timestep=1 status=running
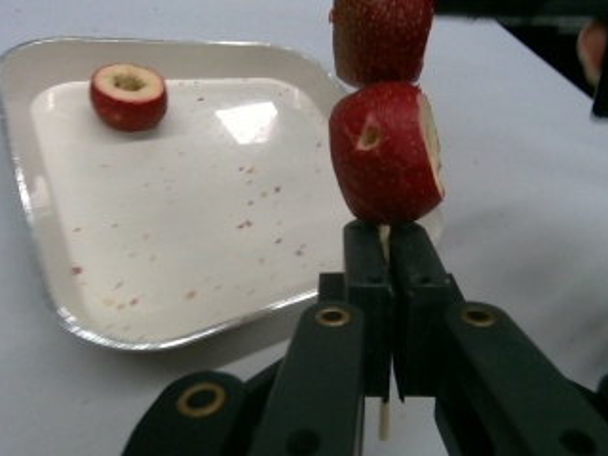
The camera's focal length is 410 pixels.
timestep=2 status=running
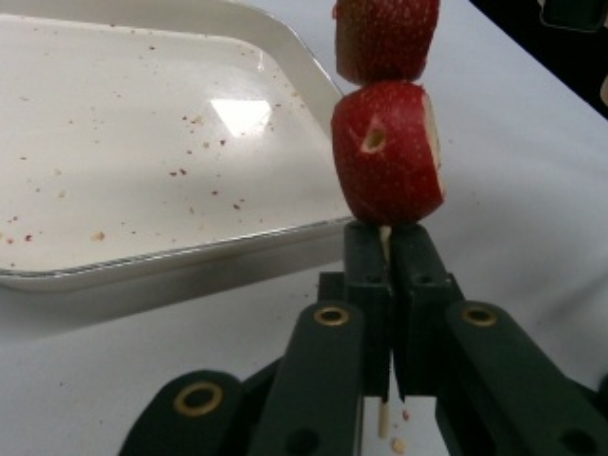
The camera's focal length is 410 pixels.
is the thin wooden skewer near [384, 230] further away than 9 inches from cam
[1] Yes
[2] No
[2] No

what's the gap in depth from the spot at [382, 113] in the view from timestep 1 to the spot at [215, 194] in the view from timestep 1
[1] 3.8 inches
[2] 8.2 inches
[1] 3.8 inches

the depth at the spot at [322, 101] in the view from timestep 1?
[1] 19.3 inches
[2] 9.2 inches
[2] 9.2 inches

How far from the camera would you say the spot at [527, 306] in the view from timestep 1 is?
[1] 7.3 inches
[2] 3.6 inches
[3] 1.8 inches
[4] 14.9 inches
[1] 7.3 inches

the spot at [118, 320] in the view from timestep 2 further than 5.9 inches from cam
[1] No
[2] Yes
[1] No

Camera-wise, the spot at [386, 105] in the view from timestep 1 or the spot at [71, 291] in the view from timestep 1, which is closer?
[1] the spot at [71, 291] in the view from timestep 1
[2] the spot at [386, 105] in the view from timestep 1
[2] the spot at [386, 105] in the view from timestep 1

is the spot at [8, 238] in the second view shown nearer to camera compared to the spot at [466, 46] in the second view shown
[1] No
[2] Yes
[2] Yes

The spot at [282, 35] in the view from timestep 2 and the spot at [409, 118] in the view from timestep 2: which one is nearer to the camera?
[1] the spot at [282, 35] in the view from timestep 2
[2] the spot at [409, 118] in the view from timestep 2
[2] the spot at [409, 118] in the view from timestep 2

